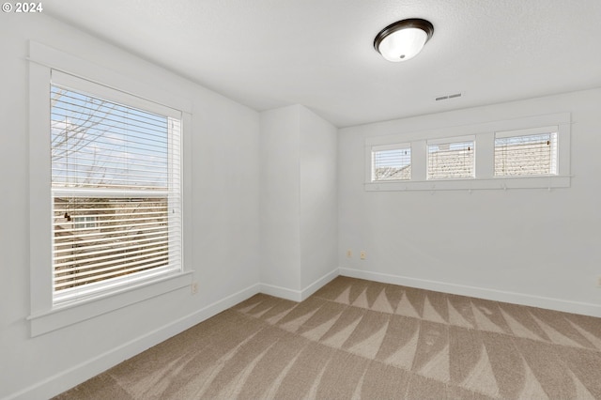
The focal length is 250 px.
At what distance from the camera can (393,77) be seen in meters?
2.42

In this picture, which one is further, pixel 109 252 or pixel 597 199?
pixel 597 199

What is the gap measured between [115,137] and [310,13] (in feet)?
5.57

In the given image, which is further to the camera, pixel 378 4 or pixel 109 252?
pixel 109 252

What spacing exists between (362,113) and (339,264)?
236 cm

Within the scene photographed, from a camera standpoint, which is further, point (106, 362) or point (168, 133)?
point (168, 133)

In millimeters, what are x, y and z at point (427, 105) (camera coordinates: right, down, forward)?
(1605, -1191, 3168)

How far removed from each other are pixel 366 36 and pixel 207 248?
239 centimetres

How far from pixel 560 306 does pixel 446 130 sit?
2373 millimetres

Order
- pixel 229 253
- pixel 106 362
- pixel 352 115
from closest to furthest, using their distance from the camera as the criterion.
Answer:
pixel 106 362 → pixel 229 253 → pixel 352 115

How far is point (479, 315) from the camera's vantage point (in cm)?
272

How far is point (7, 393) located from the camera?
4.76 ft

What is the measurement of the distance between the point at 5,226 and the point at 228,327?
181cm

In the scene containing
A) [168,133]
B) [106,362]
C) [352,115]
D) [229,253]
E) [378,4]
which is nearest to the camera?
[378,4]

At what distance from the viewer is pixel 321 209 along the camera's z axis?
143 inches

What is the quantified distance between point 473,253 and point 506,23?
256 centimetres

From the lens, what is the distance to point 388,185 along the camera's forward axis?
12.3ft

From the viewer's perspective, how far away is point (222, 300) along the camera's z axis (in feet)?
9.23

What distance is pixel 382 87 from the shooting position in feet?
8.68

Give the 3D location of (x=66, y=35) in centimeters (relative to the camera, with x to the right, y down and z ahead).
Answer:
(-157, -110, 168)

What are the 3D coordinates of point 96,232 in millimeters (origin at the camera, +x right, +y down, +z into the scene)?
(-1507, 239, 1853)

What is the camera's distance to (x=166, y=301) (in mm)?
2271

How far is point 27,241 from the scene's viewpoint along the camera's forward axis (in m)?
1.53
